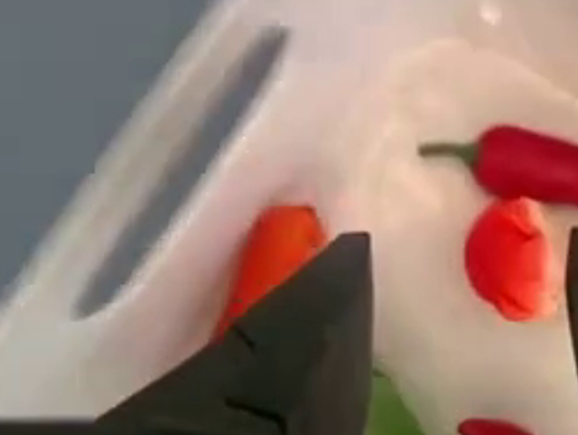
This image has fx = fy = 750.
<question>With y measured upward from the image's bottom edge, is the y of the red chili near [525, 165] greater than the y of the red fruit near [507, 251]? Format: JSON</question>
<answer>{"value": "yes"}</answer>
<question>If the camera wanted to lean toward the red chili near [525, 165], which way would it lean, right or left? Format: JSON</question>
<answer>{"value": "right"}</answer>
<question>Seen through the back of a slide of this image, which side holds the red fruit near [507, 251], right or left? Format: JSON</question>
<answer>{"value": "left"}</answer>
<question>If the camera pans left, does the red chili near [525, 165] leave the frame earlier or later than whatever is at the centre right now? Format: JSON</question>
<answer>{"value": "earlier"}</answer>
